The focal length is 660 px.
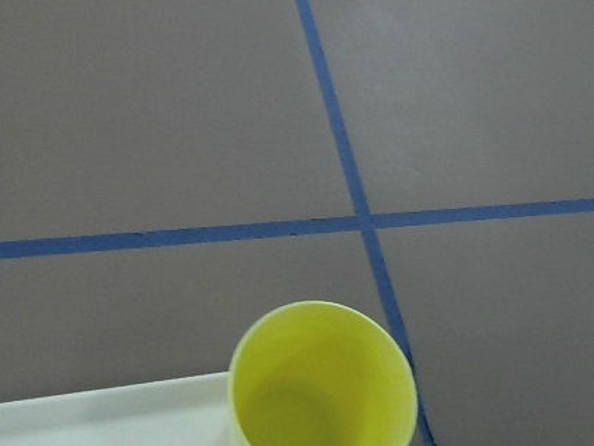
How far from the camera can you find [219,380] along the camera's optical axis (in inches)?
13.08

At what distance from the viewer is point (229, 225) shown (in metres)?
0.383

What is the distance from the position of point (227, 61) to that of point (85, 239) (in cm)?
15.8

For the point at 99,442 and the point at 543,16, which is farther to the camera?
the point at 543,16

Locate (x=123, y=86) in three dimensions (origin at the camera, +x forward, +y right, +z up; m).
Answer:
(0.416, -0.106, 0.083)

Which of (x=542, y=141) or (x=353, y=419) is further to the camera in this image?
(x=542, y=141)

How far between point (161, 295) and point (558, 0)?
0.428m

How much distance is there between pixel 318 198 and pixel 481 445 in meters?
0.173

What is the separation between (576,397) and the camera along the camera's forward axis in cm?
37.4

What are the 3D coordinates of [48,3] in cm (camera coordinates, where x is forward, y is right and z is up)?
(43.5, -15.6, 13.8)

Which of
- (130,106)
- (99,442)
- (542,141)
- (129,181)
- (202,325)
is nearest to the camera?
(99,442)

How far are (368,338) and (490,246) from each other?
0.540ft

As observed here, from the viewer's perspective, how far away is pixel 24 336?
32.8 cm

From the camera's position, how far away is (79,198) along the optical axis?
1.220ft

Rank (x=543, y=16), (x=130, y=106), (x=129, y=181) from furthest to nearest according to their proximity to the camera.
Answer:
(x=543, y=16) > (x=130, y=106) > (x=129, y=181)

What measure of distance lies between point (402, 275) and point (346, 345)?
10.5cm

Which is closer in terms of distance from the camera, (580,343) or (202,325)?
(202,325)

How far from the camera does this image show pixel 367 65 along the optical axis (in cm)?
47.1

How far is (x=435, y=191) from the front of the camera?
428mm

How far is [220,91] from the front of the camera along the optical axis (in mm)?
431

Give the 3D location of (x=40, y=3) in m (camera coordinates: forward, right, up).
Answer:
(0.434, -0.161, 0.138)

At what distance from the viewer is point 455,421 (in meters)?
0.351

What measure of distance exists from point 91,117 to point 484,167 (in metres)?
0.256
